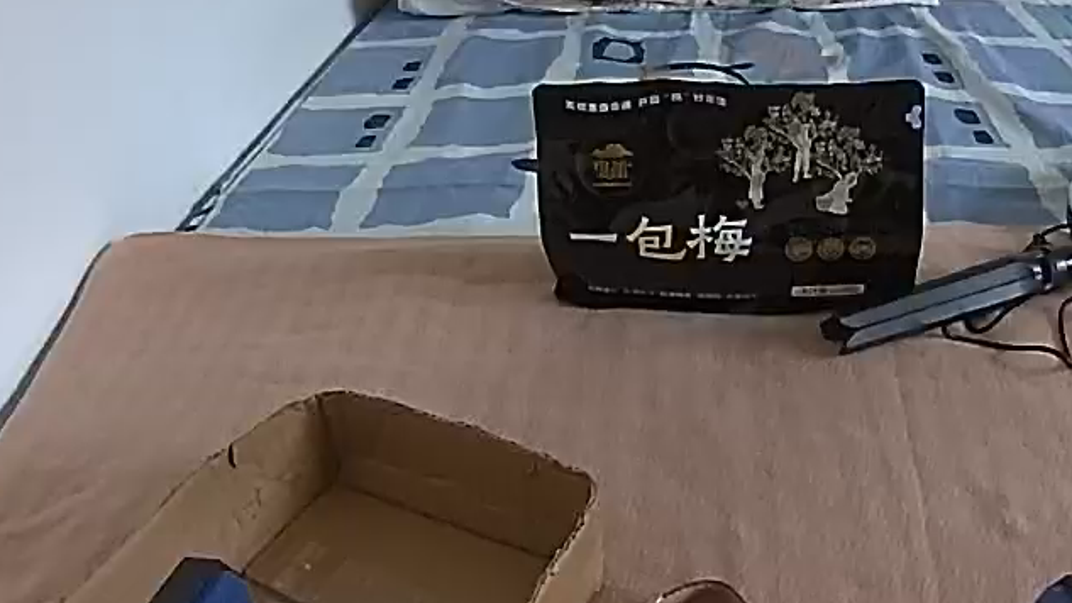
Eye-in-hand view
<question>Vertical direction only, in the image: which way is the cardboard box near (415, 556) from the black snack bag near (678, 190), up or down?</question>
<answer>down</answer>
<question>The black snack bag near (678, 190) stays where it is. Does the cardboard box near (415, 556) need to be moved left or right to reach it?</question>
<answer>right</answer>
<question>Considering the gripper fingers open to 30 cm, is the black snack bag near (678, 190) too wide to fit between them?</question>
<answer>No.</answer>
